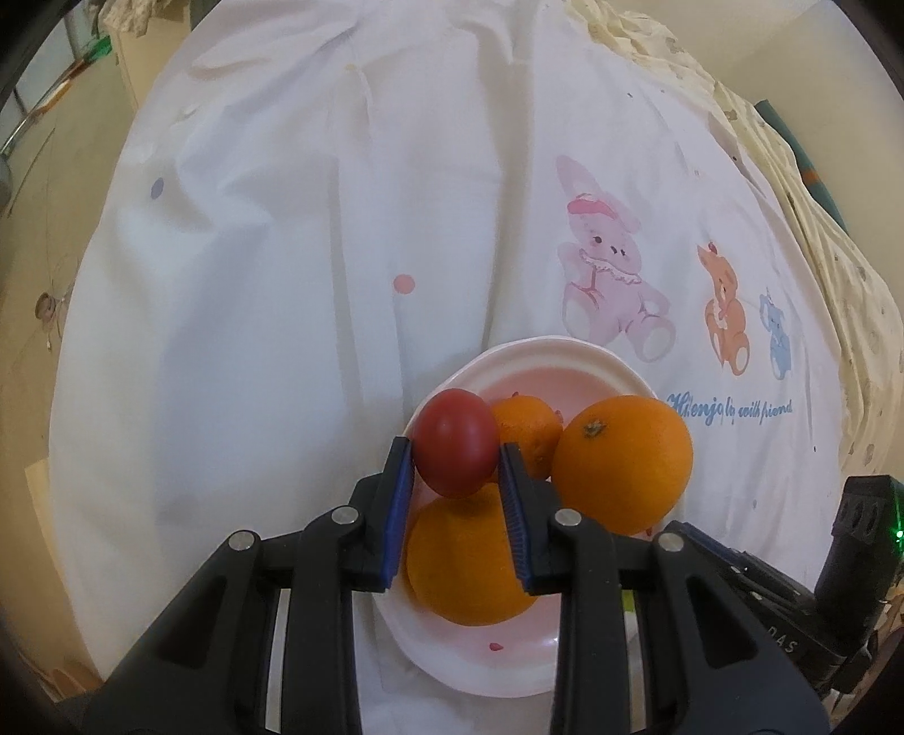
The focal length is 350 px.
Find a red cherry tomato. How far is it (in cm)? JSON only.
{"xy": [455, 444], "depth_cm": 11.0}
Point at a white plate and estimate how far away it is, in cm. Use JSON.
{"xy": [565, 353], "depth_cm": 17.3}
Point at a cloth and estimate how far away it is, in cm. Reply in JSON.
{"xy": [316, 271], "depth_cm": 14.2}
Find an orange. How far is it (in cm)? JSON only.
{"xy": [469, 565], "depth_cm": 10.9}
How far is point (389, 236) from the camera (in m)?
0.163
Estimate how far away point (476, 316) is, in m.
0.176
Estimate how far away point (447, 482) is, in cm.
11.2
